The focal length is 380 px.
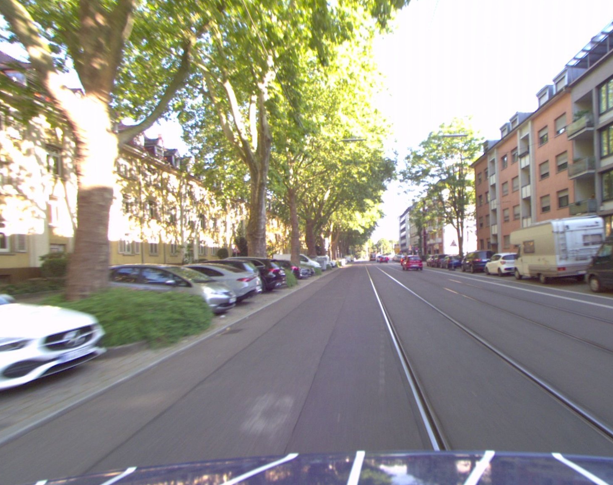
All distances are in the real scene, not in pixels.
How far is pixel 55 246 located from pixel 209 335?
1954 cm

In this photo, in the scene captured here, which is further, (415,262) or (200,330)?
(415,262)

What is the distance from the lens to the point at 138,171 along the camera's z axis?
33015 mm

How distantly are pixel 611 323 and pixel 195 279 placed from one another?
35.4ft

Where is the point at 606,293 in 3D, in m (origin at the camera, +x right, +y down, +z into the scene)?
(11.10, 1.85, 12.51)

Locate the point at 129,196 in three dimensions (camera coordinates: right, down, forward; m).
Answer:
(-13.02, -3.41, 31.69)

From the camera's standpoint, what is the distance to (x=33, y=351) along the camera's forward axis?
4.99 meters

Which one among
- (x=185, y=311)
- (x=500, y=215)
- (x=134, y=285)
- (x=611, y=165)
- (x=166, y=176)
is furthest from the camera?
(x=500, y=215)

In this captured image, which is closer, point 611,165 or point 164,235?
point 611,165

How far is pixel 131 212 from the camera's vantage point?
32.0 meters

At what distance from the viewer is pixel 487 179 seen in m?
44.5

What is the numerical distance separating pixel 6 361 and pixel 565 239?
1780 cm

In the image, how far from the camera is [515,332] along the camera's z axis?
703 centimetres

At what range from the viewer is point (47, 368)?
5084 mm

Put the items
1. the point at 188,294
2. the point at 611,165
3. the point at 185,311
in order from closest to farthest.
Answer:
the point at 185,311 → the point at 188,294 → the point at 611,165

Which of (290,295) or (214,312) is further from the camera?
(290,295)

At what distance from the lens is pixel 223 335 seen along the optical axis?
30.4 feet

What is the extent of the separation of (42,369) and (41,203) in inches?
854

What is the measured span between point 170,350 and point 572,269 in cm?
1569

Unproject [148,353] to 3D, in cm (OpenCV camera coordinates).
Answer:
(-269, 197, 714)

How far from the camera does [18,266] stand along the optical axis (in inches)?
862

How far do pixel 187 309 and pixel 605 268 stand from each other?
13.6 meters

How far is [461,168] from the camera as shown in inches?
1840
